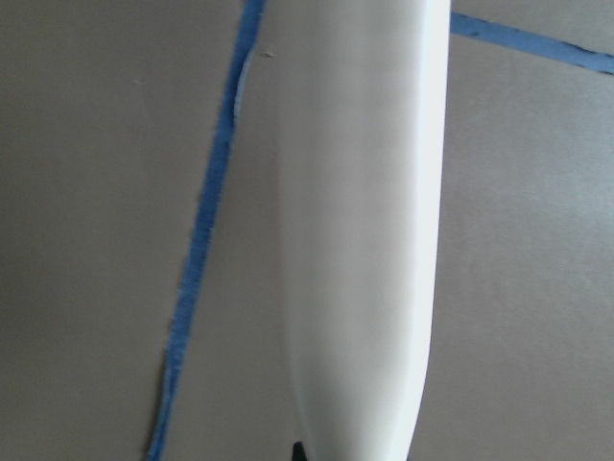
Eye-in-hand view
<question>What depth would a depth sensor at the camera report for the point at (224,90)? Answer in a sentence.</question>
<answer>It's 22.2 cm away.</answer>
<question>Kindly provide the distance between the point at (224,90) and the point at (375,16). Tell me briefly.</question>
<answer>Around 12.3 cm.</answer>
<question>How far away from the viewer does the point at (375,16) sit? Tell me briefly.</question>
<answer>Estimated at 11.5 cm.</answer>
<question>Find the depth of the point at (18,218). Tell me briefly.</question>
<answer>Around 21.9 cm.</answer>
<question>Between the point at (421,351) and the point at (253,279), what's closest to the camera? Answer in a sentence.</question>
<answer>The point at (421,351) sits closer.</answer>
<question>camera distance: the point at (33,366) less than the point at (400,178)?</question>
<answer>nope</answer>
